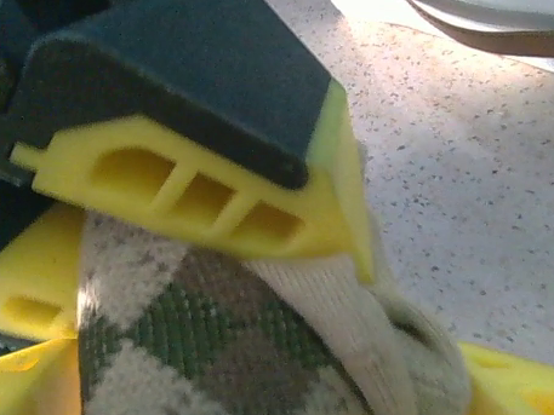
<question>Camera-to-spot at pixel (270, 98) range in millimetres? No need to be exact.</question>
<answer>71</answer>
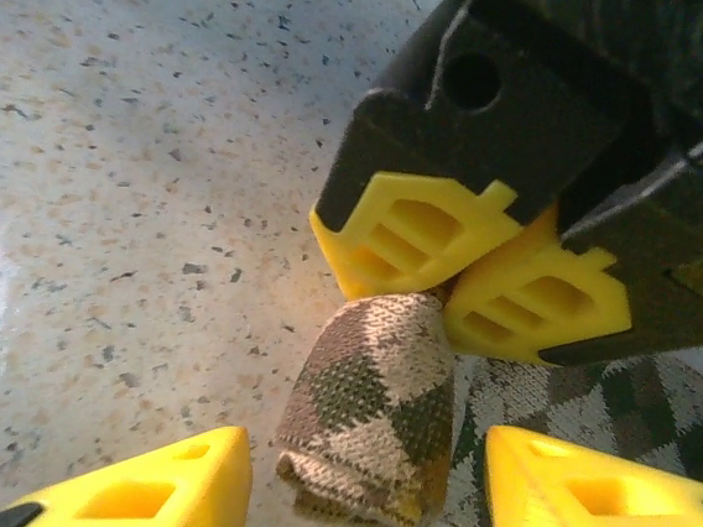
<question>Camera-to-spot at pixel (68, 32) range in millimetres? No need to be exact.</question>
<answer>131</answer>
